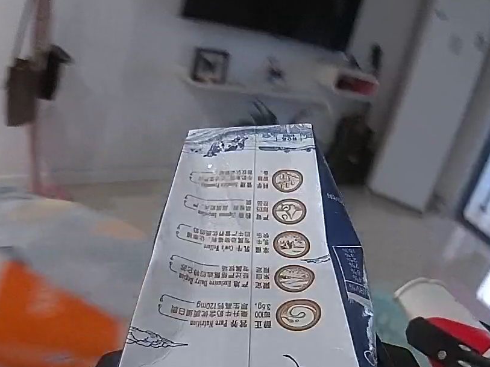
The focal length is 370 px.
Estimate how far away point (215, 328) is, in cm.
8.5
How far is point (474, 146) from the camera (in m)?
2.353
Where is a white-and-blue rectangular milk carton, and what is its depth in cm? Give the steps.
Position in the image: (246, 296)
Edges: (132, 317), (371, 304)
Span in the image = sqrt((371 - 132)^2 + (317 - 304)^2) = 239 px
Real span ≈ 6.0 cm
Distance from the camera = focal length * real span / span in the image = 370 * 6.0 / 239 = 9.3 cm
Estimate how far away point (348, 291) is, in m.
0.091
